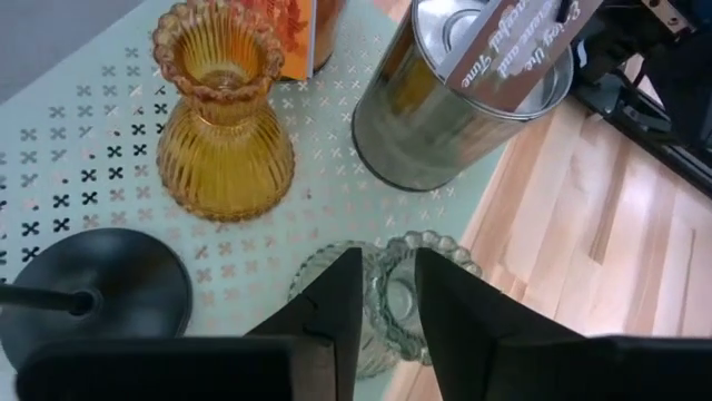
Determine the axial distance between the fingertips and the black bell-shaped holder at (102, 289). In centimetres, please. Digits only.
2.9

How should the TCP move vertically in its camera image, up or down, to point straight at the black bell-shaped holder?
down

What lateral offset do the fingertips have to make up to be aligned with the black bell-shaped holder (centimetres)? Digits only. Count left as positive.
11.6

